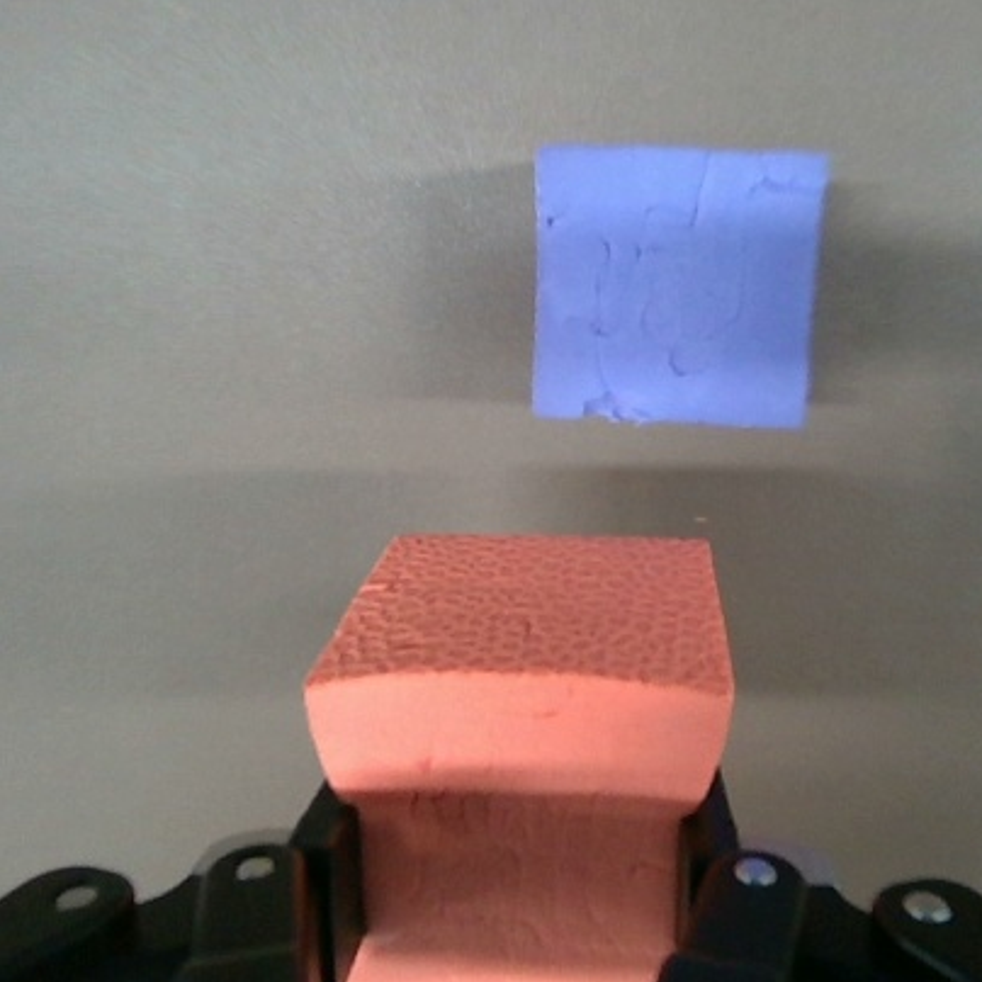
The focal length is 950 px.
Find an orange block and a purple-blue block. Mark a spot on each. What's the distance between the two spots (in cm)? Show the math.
Orange block: at (518, 696), depth ≈ 13.3 cm
Purple-blue block: at (674, 251), depth ≈ 20.1 cm
Offset across the image ≈ 8.3 cm
Depth offset = 20.1 − 13.3 = 6.8 cm
Distance = √(offset across the image² + depth offset²) = √(8.3² + 6.8²) = 10.7 cm
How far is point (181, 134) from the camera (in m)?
0.249
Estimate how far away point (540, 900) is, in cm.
14.1
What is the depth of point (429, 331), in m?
0.262
